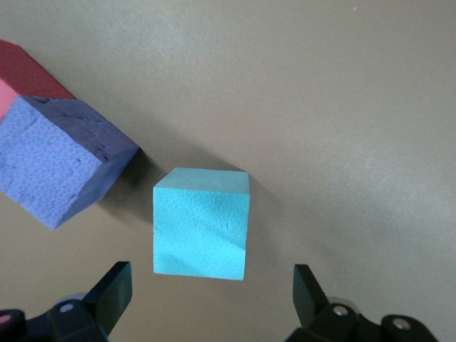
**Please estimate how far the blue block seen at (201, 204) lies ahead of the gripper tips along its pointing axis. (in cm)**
0.8 centimeters

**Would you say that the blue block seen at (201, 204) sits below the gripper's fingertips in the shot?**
no

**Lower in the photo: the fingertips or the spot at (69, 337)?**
the spot at (69, 337)

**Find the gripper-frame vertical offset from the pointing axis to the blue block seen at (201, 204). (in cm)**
up 4.3 centimeters

